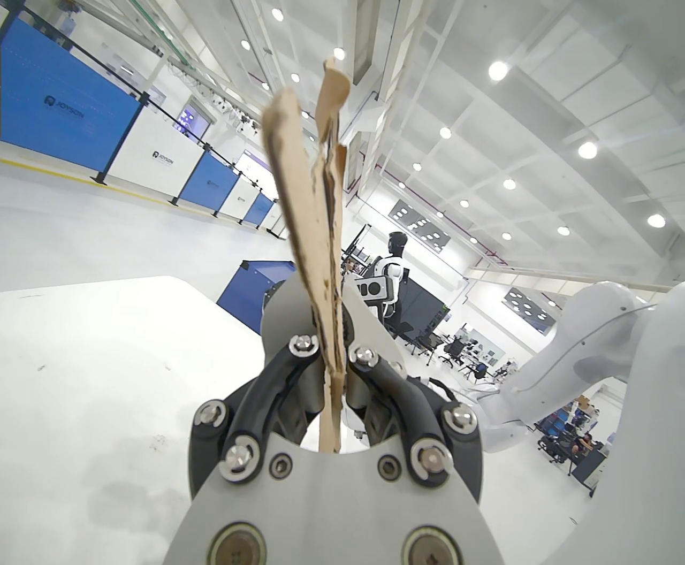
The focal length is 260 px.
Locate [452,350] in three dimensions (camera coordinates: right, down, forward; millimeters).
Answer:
(2934, 1503, 6264)

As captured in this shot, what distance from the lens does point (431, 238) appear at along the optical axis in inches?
258.91

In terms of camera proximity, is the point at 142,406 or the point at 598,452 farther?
the point at 598,452

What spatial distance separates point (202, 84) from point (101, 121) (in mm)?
3854

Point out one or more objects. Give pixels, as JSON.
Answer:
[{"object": "cardboard", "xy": [315, 240]}]

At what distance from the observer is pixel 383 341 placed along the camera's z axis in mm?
99

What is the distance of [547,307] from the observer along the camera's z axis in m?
5.912

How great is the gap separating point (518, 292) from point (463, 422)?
7.687 m

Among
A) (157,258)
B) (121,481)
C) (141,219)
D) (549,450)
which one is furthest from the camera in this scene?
(549,450)

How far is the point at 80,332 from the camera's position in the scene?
35.7cm

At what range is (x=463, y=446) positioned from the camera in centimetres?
6.7

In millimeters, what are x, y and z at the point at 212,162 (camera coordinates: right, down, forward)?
(-1969, -2066, 4084)

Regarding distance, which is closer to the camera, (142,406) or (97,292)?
(142,406)

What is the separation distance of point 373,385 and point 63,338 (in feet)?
1.526

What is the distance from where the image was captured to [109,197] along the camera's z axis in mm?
2597

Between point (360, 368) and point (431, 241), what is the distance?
23.213 feet

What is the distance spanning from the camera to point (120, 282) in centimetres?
51.6

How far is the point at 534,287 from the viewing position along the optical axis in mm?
5866
